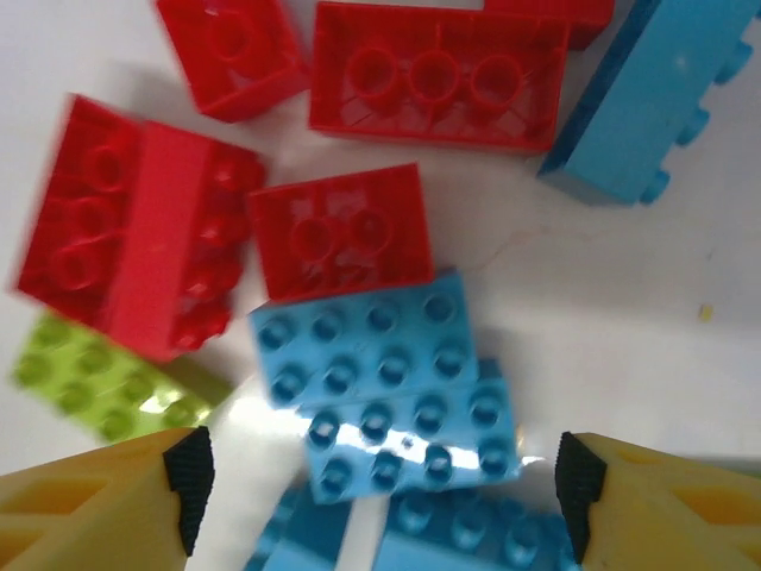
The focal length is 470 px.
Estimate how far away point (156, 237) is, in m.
0.125
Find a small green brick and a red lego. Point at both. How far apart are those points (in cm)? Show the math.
Small green brick: at (127, 397), depth ~ 14.7 cm
Red lego: at (341, 234), depth ~ 12.9 cm
Gap across the image ~ 8.5 cm
Depth gap = 14.7 - 12.9 = 1.8 cm
Straight-line distance = sqrt(gap across the image**2 + depth gap**2) = sqrt(8.5**2 + 1.8**2) = 8.7 cm
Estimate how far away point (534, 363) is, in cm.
15.0
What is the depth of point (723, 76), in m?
0.106
